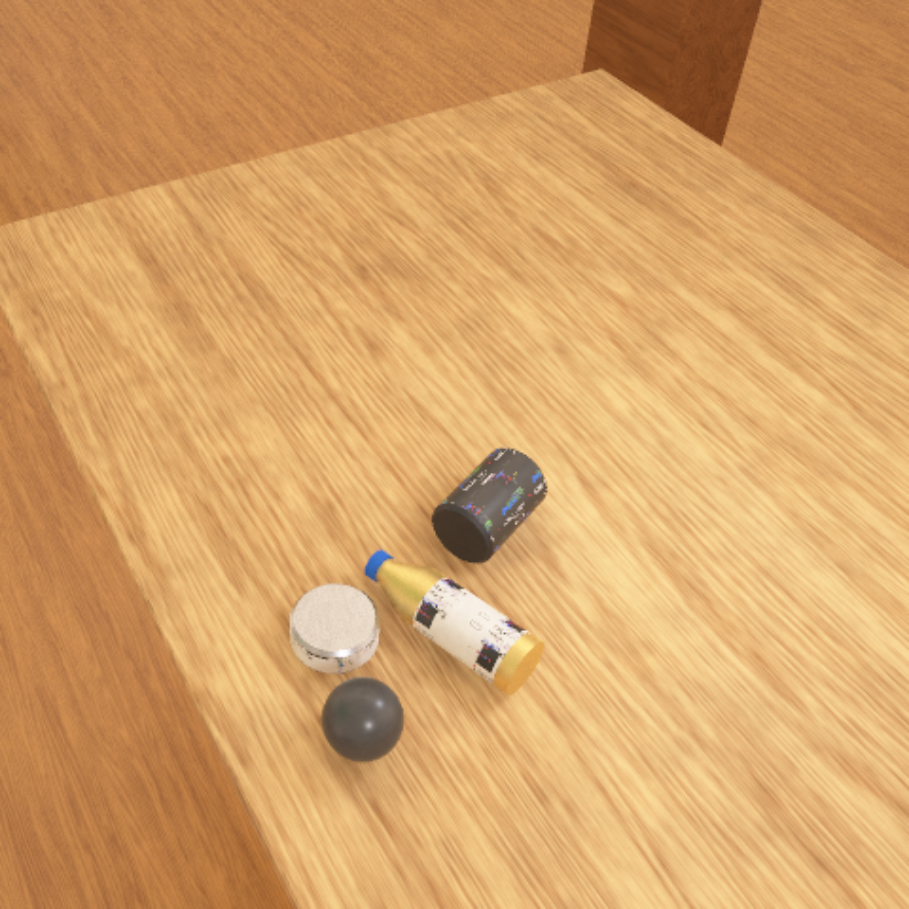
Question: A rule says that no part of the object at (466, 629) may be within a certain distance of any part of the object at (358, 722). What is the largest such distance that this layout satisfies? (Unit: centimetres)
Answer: 7.7

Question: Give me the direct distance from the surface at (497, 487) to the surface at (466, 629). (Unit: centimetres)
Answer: 16.4

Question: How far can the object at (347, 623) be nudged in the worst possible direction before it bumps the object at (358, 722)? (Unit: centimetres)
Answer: 3.4

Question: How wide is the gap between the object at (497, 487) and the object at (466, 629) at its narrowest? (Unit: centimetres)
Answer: 4.9

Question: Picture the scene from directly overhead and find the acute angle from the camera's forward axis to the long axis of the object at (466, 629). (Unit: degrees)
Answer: 56

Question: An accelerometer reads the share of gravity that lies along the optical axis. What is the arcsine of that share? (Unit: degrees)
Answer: 45

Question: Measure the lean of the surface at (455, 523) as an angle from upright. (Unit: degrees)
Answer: 1

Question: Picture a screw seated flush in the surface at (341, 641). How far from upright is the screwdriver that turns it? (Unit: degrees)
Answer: 2

